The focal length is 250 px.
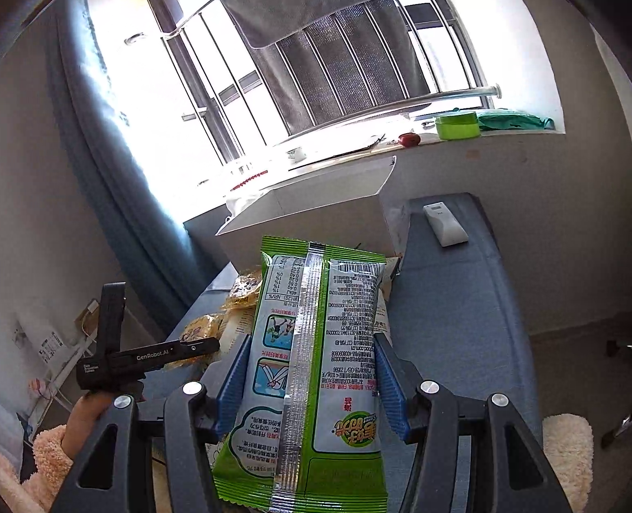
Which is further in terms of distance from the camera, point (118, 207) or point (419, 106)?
point (419, 106)

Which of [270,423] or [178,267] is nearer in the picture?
[270,423]

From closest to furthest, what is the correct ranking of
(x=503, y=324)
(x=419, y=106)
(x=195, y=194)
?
(x=503, y=324) → (x=419, y=106) → (x=195, y=194)

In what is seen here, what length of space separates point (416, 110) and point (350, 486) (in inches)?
40.48

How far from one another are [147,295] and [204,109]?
0.912m

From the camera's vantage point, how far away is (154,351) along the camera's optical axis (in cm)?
19.1

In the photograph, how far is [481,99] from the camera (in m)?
0.699

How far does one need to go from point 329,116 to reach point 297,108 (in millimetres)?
137

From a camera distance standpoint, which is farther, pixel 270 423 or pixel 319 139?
pixel 319 139

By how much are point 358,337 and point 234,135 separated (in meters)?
1.176

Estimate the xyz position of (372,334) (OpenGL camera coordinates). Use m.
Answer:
(0.026, -0.035, -0.109)

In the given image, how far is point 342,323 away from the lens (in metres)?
0.111

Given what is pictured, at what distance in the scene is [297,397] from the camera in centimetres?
8.8

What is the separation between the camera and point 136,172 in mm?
599

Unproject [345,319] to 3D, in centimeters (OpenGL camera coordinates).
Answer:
(1.4, -2.9, -11.2)

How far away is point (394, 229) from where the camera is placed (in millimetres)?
315

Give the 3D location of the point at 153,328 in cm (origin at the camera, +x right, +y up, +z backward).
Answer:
(-74.0, -31.6, -94.0)

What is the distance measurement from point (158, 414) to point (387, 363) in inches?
3.37

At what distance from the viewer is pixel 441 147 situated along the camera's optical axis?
0.442m

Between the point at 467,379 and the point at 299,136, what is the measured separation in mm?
1004

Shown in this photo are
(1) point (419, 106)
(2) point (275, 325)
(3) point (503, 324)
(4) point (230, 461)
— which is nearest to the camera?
(4) point (230, 461)

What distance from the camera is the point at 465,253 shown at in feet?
1.019

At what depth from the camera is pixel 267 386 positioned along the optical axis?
0.090 meters
